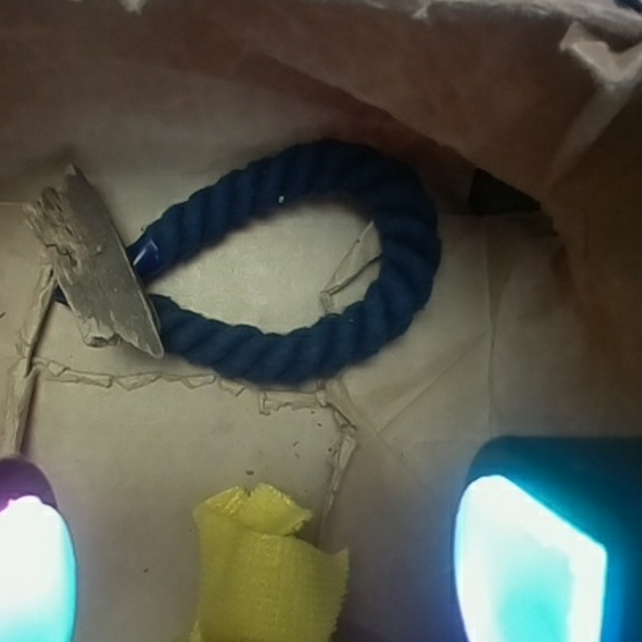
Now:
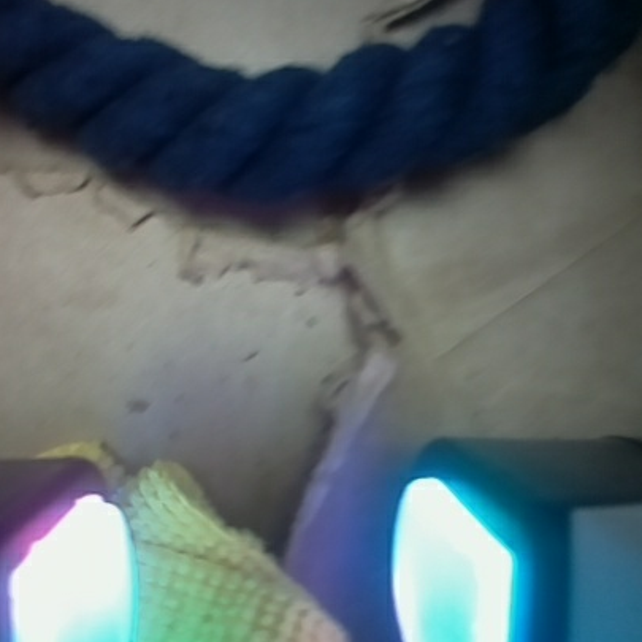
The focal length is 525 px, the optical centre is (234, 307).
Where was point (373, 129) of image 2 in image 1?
[326, 355]
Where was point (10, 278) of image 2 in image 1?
[188, 425]
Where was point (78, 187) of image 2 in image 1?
[211, 382]
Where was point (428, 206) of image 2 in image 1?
[362, 367]
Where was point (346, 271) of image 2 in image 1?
[329, 404]
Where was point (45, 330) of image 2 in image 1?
[206, 445]
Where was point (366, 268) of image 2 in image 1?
[338, 401]
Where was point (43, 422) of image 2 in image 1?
[211, 485]
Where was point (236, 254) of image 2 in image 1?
[282, 399]
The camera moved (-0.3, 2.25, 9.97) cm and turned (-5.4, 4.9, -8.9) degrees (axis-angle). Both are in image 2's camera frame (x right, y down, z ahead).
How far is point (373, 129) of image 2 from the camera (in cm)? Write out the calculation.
Same point in image 1: (326, 355)
Lens distortion: small
With the camera's turn undone = (326, 355) rotated by (5.4, -4.9, 8.9) degrees = (276, 315)
Shift in y = 315 - 129 = 186 px
Pixels from centre = 315 - 307 = 8 px
Depth = (focal length * move down - pixels from centre * move ahead) / shift = (525 * 2.25 - 8 * 9.97) / 186 = (1181.25 - 79.76) / 186 = 1101.49 / 186 = 5.9 cm
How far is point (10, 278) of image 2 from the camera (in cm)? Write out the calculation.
Same point in image 1: (188, 425)
Lens distortion: small
With the camera's turn undone = (188, 425) rotated by (5.4, -4.9, 8.9) degrees = (130, 363)
Shift in x = 130 - 10 = 120 px
Pixels from centre = 130 - 234 = -104 px
Depth = (focal length * move right - pixels from centre * move ahead) / shift = (525 * (-0.3) - (-104) * 9.97) / 120 = (-157.5 - (-1036.88)) / 120 = 879.38 / 120 = 7.3 cm
